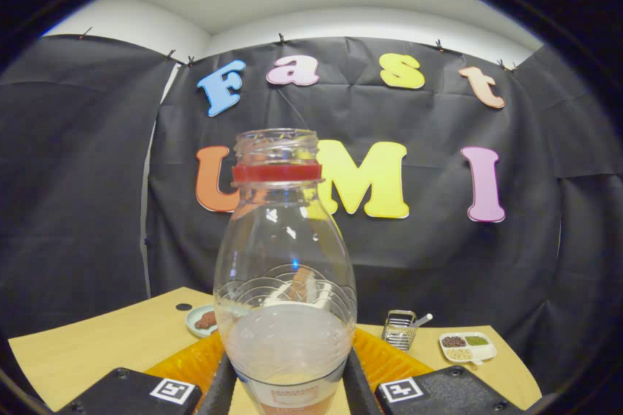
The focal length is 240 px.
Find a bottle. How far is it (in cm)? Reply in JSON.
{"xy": [285, 302], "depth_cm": 8.3}
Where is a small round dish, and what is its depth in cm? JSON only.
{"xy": [195, 313], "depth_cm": 62.5}
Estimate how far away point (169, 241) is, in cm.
101.1
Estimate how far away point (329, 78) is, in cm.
77.8
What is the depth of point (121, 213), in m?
0.930
